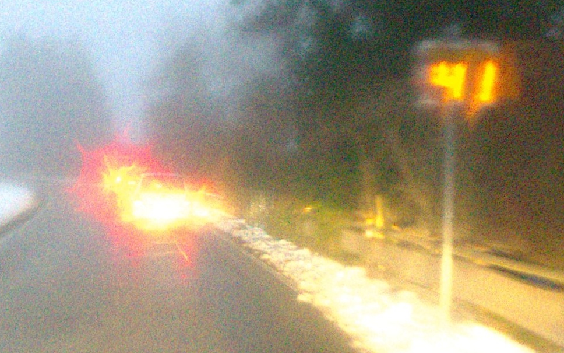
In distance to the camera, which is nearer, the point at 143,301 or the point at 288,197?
the point at 143,301

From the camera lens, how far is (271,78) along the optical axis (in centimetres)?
1997

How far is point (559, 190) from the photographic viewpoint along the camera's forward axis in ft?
24.5

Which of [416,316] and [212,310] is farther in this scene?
[212,310]

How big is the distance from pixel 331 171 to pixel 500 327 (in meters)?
7.33

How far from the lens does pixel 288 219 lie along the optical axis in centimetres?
2092

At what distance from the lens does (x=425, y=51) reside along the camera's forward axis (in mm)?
8414

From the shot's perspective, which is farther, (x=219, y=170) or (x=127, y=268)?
(x=219, y=170)

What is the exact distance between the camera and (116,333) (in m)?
8.93

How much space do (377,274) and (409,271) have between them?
6.88 feet

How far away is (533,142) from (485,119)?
0.76 m

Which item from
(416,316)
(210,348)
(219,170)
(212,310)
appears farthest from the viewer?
(219,170)

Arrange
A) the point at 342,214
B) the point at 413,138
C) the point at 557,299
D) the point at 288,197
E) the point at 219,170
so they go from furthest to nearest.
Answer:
1. the point at 219,170
2. the point at 288,197
3. the point at 342,214
4. the point at 413,138
5. the point at 557,299

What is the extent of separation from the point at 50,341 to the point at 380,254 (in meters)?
6.02

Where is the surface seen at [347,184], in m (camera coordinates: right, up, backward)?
(1.08, -0.12, -15.64)

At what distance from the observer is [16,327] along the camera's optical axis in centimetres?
910

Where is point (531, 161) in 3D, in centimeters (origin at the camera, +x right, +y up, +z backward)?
(204, 11, -782)

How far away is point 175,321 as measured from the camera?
970 cm

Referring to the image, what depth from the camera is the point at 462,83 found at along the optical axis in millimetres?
8457

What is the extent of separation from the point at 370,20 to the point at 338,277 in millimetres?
3765

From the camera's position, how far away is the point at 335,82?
41.8ft

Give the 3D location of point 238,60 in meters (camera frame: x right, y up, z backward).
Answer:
(-1.01, 2.51, -21.50)

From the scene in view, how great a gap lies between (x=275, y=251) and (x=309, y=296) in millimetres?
5613
